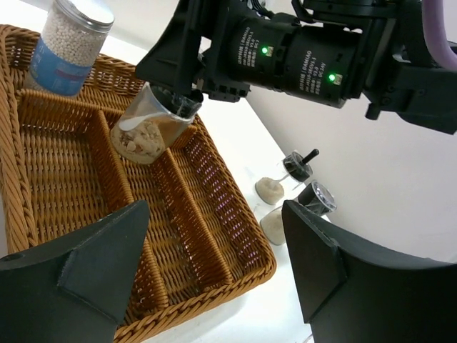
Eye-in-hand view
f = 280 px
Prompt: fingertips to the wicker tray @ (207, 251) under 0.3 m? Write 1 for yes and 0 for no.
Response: 1

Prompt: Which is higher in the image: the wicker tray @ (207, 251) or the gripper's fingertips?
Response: the gripper's fingertips

